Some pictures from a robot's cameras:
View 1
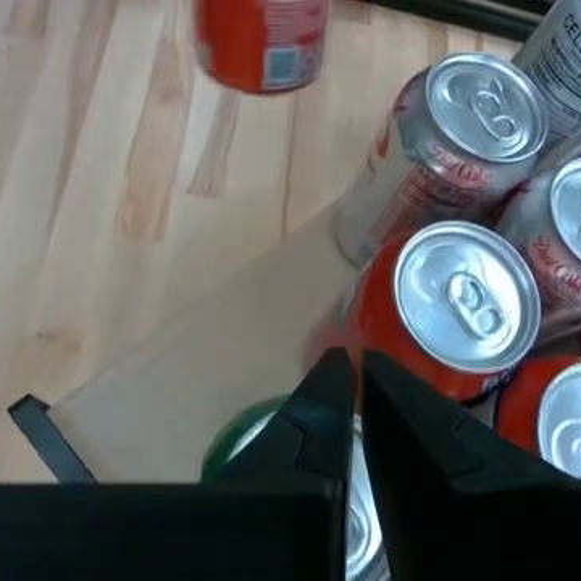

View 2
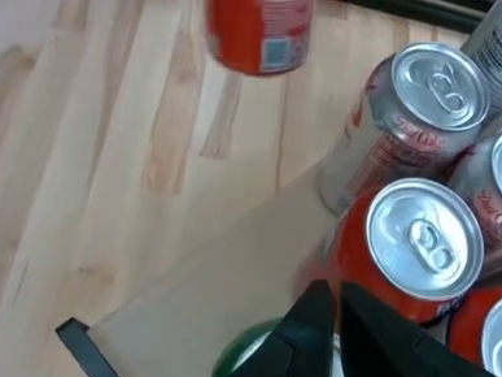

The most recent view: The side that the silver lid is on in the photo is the right.
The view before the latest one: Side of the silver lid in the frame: right.
